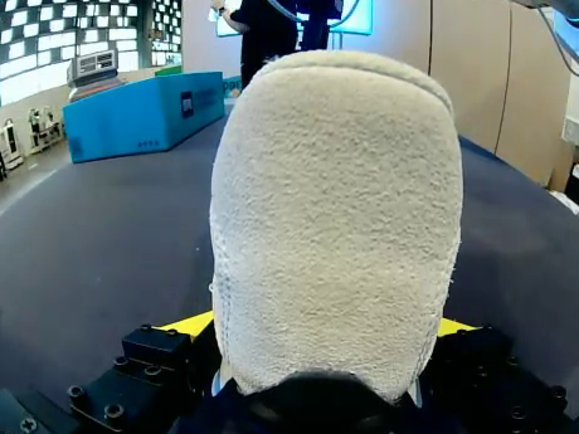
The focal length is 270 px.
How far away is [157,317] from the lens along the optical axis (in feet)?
0.456

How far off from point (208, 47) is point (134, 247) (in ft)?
8.274

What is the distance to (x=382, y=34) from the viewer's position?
1651mm

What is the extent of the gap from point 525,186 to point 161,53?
6649 millimetres

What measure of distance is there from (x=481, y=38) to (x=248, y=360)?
8.547ft

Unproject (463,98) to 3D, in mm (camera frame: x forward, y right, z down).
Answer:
(1765, 1474, -1032)

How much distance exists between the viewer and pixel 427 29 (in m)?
1.531

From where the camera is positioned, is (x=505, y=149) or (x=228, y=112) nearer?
(x=228, y=112)

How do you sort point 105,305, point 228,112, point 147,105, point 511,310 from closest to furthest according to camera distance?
point 511,310, point 105,305, point 147,105, point 228,112

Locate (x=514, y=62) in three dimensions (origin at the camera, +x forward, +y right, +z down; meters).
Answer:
(1.416, 1.950, -1.403)

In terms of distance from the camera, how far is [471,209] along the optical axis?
0.233 m

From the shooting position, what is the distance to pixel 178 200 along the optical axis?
271 mm

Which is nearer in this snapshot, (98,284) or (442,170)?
(442,170)

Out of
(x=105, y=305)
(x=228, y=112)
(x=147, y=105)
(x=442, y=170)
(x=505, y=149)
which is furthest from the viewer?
(x=505, y=149)

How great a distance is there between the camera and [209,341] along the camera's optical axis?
8.3 cm

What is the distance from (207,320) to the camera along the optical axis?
0.297ft

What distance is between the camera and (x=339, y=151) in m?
0.053

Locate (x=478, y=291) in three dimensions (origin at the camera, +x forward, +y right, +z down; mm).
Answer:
(140, 125, 51)

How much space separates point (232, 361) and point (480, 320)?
0.141 metres

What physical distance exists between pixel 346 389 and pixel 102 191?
0.386m

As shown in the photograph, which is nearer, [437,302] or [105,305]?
[437,302]

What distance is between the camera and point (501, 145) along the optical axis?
186.6 cm

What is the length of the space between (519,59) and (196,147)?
8.883 feet
